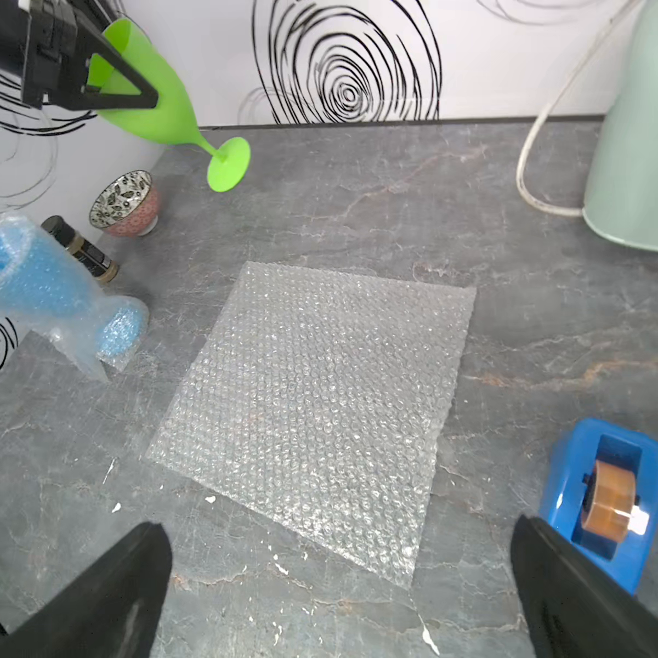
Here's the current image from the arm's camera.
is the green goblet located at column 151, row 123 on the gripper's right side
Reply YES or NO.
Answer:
NO.
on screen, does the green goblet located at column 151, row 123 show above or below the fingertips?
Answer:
Above.
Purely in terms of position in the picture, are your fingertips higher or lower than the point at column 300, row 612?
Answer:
Higher.
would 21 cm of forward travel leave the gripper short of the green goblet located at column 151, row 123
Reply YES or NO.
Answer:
YES.
